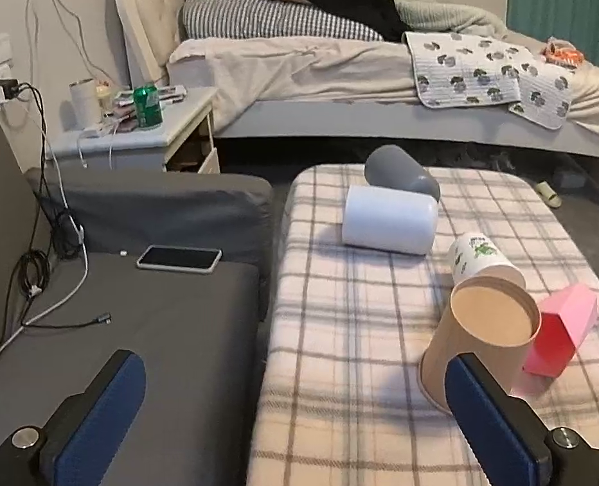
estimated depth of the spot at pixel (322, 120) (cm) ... 137.2
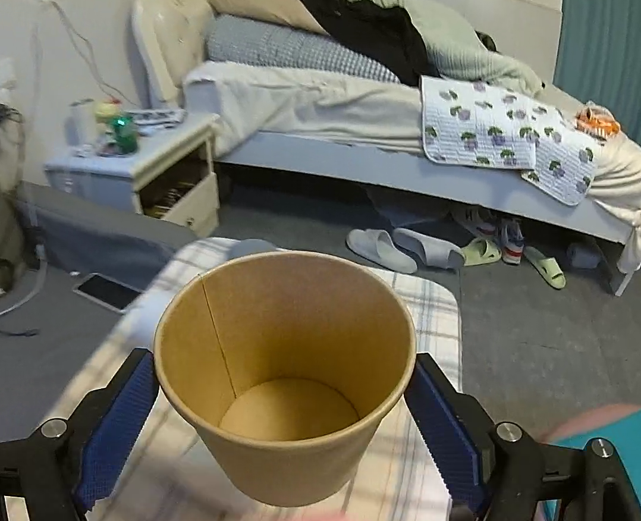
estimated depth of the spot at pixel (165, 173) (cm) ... 116.4
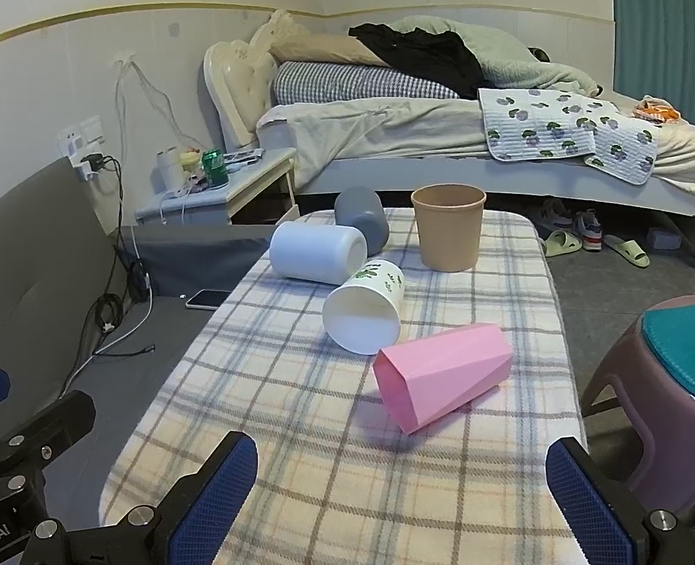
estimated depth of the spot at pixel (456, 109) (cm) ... 124.6
